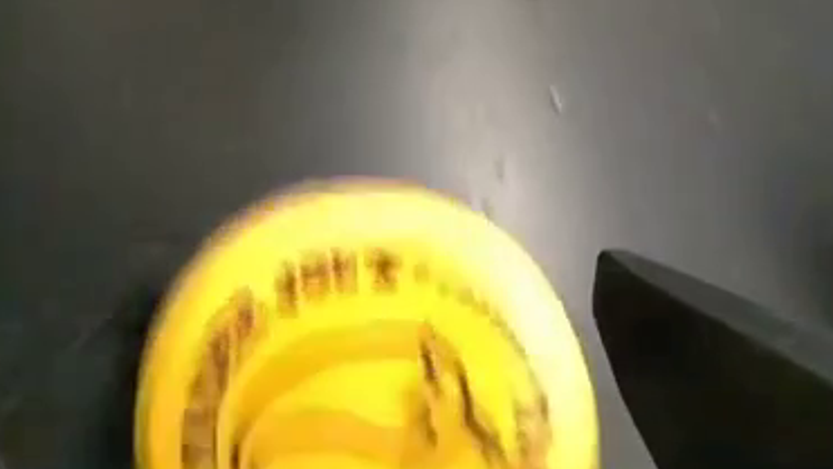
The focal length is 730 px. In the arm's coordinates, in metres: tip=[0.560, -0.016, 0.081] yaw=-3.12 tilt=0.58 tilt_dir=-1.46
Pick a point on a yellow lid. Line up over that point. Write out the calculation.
Yellow lid: pixel (364, 373)
Spot straight below the gripper: (392, 278)
Offset right in the image ≈ -0.004 m
Offset up in the image ≈ -0.012 m
Image right, in the arm's axes = (cos(yaw), sin(yaw)) = (cos(-3.12), sin(-3.12)) = (-1.000, -0.022)
Image up, in the arm's axes = (-sin(yaw), cos(yaw)) = (0.022, -1.000)
Move = offset right × image right + offset up × image up = -0.004 × (-1.000, -0.022) + (-0.012) × (0.022, -1.000) = (0.004, 0.012) m
Target = tip + move = (0.560, -0.016) + (0.004, 0.012) = (0.564, -0.004) m
Length of the move = √(0.004² + 0.012²) = 0.013 m
Lined up to begin with (within 0.02 m)? 0.013 < 0.02, so yes
